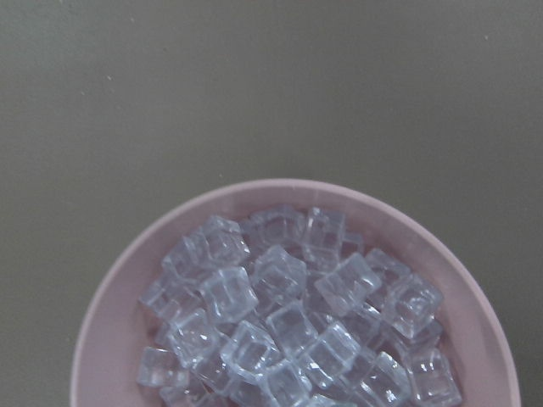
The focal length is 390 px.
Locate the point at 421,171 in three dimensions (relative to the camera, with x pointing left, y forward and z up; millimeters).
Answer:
(-101, 267, 23)

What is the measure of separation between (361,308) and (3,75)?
33.3cm

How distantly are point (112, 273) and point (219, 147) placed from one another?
0.429 feet

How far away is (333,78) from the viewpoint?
0.921ft

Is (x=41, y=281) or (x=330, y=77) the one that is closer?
(x=330, y=77)

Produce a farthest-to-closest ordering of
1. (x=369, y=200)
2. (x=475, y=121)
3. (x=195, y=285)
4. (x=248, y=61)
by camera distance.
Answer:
(x=248, y=61) > (x=475, y=121) > (x=195, y=285) > (x=369, y=200)

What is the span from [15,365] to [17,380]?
0.012 m

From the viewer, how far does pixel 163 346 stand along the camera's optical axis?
0.220m

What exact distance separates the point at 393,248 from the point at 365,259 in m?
0.016

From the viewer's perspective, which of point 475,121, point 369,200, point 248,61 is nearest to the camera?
point 369,200

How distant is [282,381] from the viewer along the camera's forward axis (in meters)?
0.210

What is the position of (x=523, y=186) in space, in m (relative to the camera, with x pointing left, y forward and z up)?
(-0.164, 0.256, 0.012)

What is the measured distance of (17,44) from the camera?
0.323 meters

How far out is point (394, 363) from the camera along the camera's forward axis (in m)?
0.213

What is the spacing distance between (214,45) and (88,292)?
209 mm

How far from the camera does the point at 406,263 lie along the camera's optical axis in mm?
211

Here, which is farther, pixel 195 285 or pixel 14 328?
pixel 14 328

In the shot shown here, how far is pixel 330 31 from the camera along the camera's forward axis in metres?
0.284

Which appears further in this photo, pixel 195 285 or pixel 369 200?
pixel 195 285

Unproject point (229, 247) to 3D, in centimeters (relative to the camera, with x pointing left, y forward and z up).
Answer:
(2.3, 21.3, -2.2)

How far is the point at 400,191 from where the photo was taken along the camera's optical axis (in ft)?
0.880

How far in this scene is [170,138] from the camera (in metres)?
0.296

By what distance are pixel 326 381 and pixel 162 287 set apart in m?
0.101
